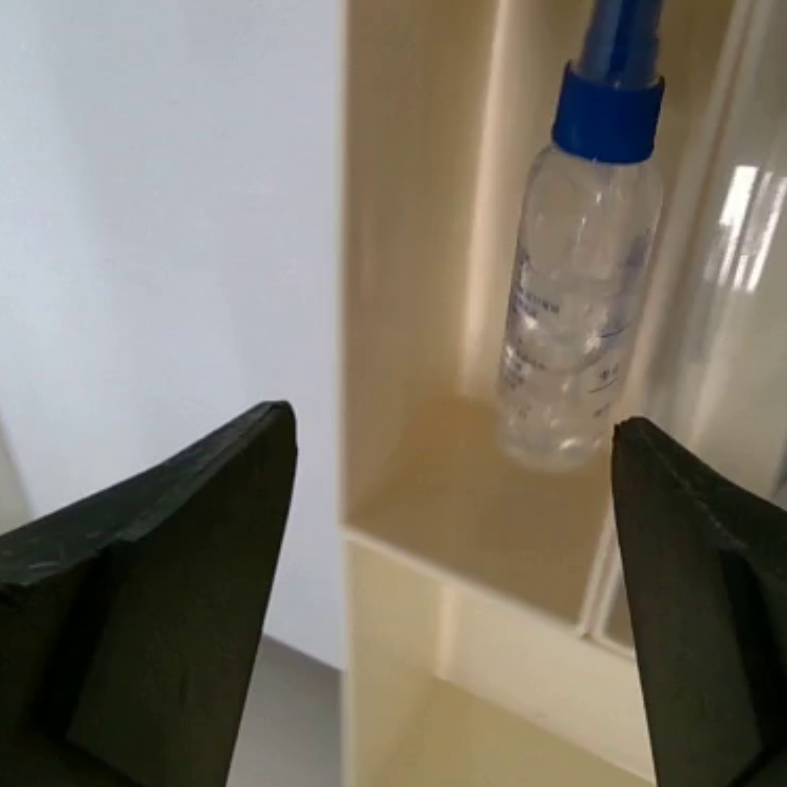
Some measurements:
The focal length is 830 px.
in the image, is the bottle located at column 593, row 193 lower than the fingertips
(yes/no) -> no
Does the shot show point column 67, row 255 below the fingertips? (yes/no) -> no
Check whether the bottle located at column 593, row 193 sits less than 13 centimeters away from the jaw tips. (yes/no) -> yes
